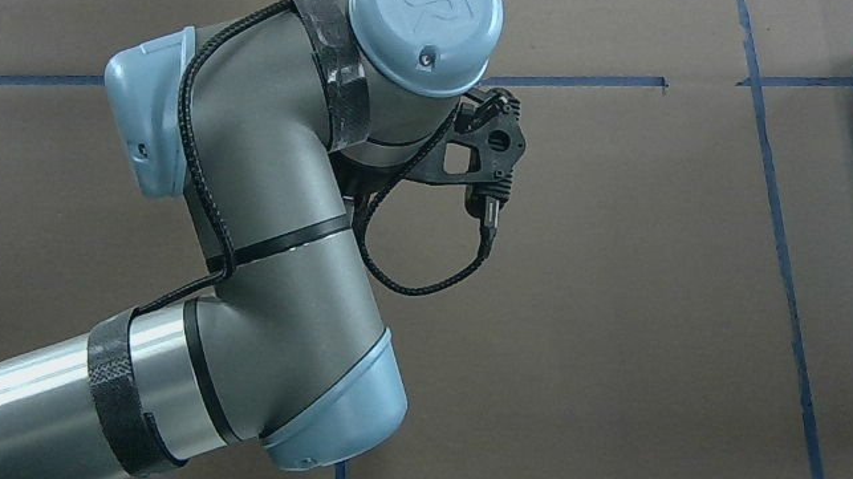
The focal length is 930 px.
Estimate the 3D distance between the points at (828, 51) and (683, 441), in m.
0.418
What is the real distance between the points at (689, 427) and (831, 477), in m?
0.121
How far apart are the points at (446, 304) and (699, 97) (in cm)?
32.3
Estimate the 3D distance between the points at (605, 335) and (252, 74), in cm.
49.6
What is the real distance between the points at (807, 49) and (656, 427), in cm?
41.0
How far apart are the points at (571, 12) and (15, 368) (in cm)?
66.5
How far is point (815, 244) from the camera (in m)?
0.848
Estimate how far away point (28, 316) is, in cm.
81.6
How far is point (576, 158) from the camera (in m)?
0.870
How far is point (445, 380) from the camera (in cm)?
79.6
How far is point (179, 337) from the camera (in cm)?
43.9
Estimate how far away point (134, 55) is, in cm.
43.8
